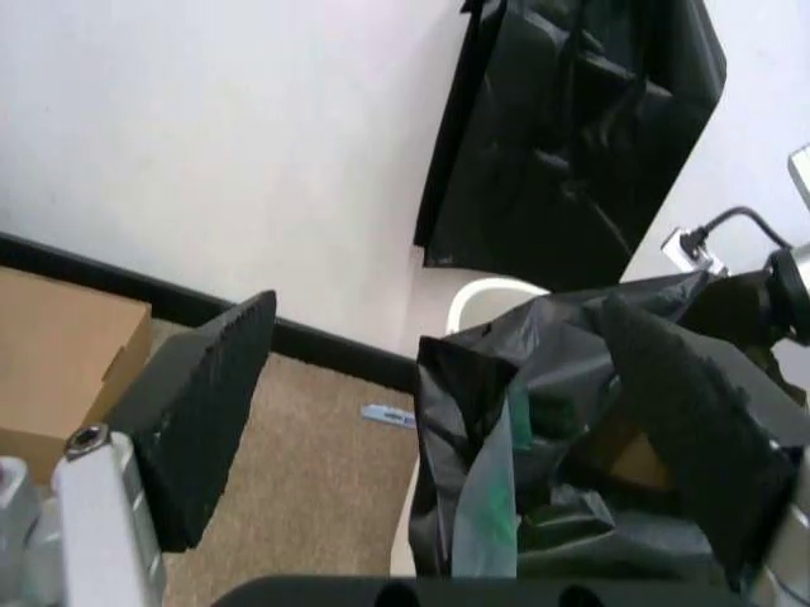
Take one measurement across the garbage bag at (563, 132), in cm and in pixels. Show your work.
Actual size: about 29.2 cm
Edges: (446, 108), (686, 158)
Apparent size = sqrt((686 - 446)^2 + (158 - 108)^2) = 245 px
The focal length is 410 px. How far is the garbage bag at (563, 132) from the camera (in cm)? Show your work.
Distance from the camera = focal length * actual size / apparent size = 410 * 29.2 / 245 = 48.9 cm
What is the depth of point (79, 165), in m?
0.543
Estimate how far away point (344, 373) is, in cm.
70.3
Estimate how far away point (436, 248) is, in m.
0.547
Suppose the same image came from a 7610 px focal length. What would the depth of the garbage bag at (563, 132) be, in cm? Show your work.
Distance from the camera = focal length * actual size / apparent size = 7610 * 29.2 / 245 = 907.0 cm
